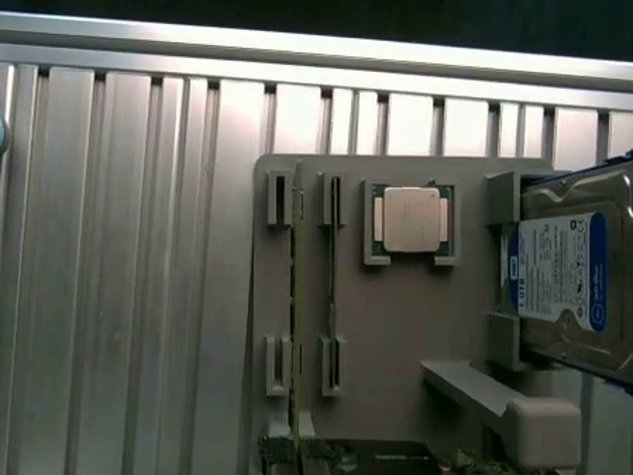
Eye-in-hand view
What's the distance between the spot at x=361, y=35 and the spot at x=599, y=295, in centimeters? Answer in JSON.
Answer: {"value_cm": 111.2}
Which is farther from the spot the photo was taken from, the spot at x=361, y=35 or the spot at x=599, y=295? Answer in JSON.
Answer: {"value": "spot at x=361, y=35"}
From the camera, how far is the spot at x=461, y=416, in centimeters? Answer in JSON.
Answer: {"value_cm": 38.8}
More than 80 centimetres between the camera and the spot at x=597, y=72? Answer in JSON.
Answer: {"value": false}
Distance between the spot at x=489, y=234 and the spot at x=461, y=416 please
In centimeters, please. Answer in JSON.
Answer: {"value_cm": 12.7}
